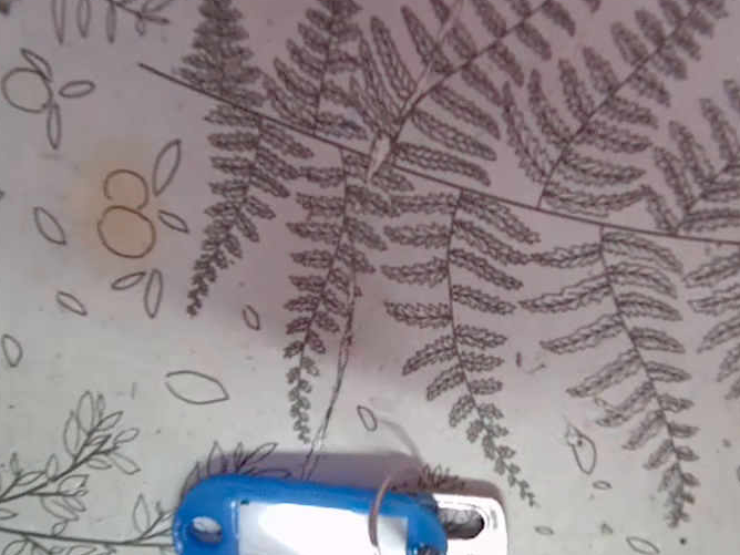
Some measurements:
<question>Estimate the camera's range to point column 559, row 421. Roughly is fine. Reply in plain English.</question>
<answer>The depth of point column 559, row 421 is 13 cm.</answer>
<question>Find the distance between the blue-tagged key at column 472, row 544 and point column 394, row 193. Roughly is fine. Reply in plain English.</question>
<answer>Going straight from the blue-tagged key at column 472, row 544 to point column 394, row 193 covers 6 cm.</answer>
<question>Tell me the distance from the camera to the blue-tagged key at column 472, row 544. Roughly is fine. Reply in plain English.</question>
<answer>The blue-tagged key at column 472, row 544 appears at a camera distance of 14 cm.</answer>
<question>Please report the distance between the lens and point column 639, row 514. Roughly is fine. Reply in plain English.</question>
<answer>The depth at point column 639, row 514 is 14 cm.</answer>
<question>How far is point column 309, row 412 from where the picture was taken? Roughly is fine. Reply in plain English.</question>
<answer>Relative to the camera, point column 309, row 412 sits at a depth of 13 cm.</answer>
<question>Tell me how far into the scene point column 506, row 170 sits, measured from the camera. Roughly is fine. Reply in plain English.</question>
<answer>The estimated depth of point column 506, row 170 from the camera is 12 cm.</answer>
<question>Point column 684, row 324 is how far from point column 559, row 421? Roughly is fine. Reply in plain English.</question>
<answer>Measured point to point, point column 559, row 421 and point column 684, row 324 are 3 cm apart.</answer>
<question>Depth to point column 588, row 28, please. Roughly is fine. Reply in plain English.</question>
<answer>Point column 588, row 28 appears at a camera distance of 12 cm.</answer>
